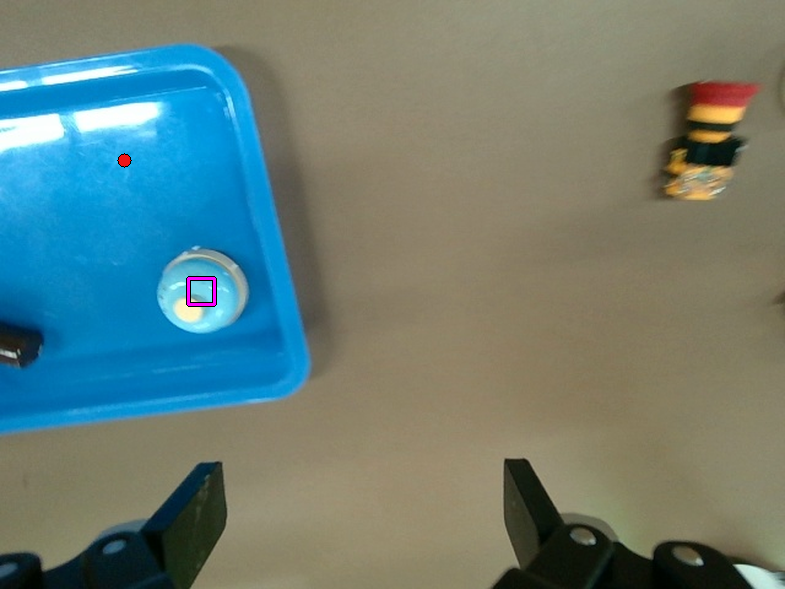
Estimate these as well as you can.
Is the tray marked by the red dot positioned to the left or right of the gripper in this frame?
Left
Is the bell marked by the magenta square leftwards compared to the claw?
Yes
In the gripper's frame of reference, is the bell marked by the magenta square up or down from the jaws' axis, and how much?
Up 4.2 centimetres
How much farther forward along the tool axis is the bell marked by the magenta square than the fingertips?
18.7 centimetres
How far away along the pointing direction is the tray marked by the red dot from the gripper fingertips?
19.7 centimetres
